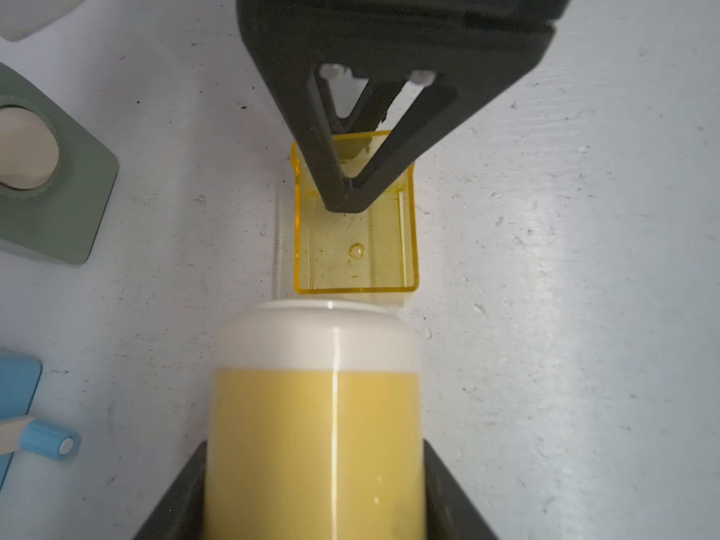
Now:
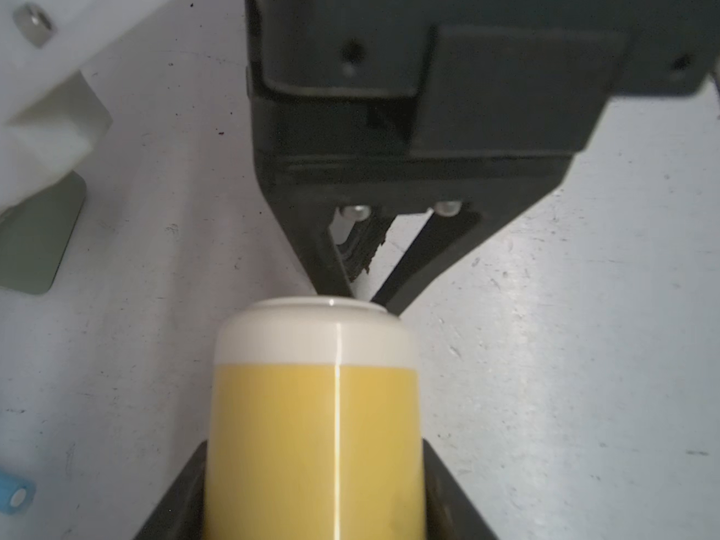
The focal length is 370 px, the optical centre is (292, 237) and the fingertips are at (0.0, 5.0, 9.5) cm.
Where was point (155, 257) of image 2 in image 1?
[184, 227]
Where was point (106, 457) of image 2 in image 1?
[145, 412]
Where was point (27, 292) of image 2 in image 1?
[68, 262]
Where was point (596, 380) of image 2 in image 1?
[625, 333]
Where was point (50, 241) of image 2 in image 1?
[86, 212]
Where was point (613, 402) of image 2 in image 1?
[644, 354]
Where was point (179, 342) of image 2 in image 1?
[209, 305]
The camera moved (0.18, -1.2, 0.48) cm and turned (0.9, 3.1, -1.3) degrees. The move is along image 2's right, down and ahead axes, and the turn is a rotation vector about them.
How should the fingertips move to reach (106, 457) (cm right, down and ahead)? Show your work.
In image 1: (145, 412)
Lens distortion: small
Corrected for the turn = (145, 412) rotated by (-0.9, -3.1, 1.3) degrees = (116, 420)
Disparity in y = 420 − 457 = -37 px
Pixels from centre = 420 − 237 = 183 px
Depth = (focal length × move down − pixels from centre × move ahead) ÷ disparity = (370 × (-1.2) − 183 × 0.48) ÷ (-37) = (-444 − 87.84) ÷ (-37) = -531.84 ÷ (-37) = 14.4 cm
Right of the camera ≈ -7.3 cm
Down from the camera ≈ 8.0 cm
From the fingertips = (right, down, depth) − fingertips = (-7.3, 8.0, 14.4) − (0.0, 5.0, 9.5) = (-7.3, 3.0, 4.9) cm
Between the fingers? no
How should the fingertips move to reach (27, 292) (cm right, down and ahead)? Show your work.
In image 1: (68, 262)
Lens distortion: small
Corrected for the turn = (68, 262) rotated by (-0.9, -3.1, 1.3) degrees = (39, 263)
Disparity in y = 263 − 292 = -29 px
Pixels from centre = 263 − 237 = 26 px
Depth = (focal length × move down − pixels from centre × move ahead) ÷ disparity = (370 × (-1.2) − 26 × 0.48) ÷ (-29) = (-444 − 12.48) ÷ (-29) = -456.48 ÷ (-29) = 15.7 cm
Right of the camera = (x − centre x) × depth ÷ focal length = (27 − 292) × 15.7 ÷ 370 = -11.2 cm
Down from the camera = (y − centre y) × depth ÷ focal length = (292 − 237) × 15.7 ÷ 370 = 2.3 cm
From the fingertips = (right, down, depth) − fingertips = (-11.2, 2.3, 15.7) − (0.0, 5.0, 9.5) = (-11.2, -2.7, 6.2) cm
Between the fingers? no
